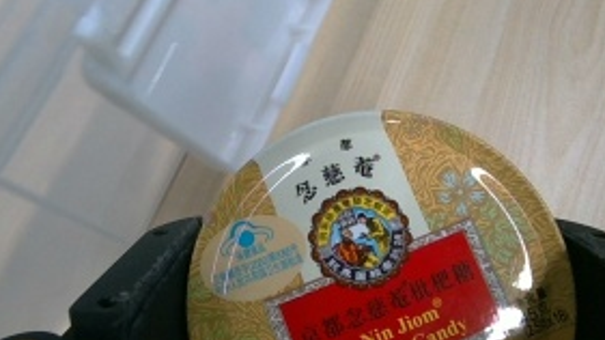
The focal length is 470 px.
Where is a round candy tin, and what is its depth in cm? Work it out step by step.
Position in the image: (384, 304)
Edge pixels: (190, 292), (573, 292)
Size in pixels = 573 - 190 = 383 px
Actual size ≈ 6.6 cm
Distance from the camera = focal length · actual size / size in pixels = 470 · 6.6 / 383 = 8.1 cm
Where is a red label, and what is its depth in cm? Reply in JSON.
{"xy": [364, 330], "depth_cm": 7.7}
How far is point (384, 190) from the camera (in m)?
0.081
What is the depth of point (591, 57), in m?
0.206
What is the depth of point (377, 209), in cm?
8.0
